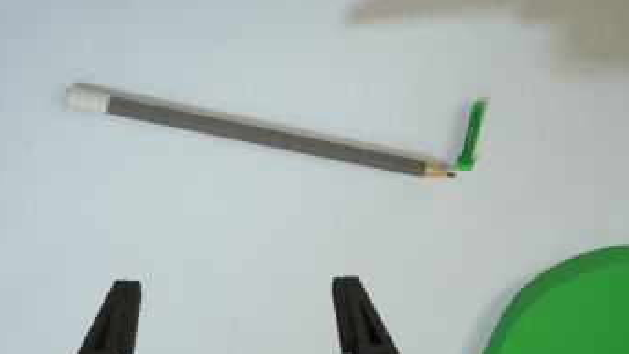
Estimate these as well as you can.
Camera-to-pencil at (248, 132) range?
Looks like 22.6 cm.
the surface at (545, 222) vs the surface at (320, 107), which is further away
I think the surface at (545, 222).
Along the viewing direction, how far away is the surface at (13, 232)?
I'd estimate 25.0 cm.
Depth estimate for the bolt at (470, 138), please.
Somewhere near 24.0 cm.
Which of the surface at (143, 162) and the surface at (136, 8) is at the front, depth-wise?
The surface at (136, 8) is nearer.
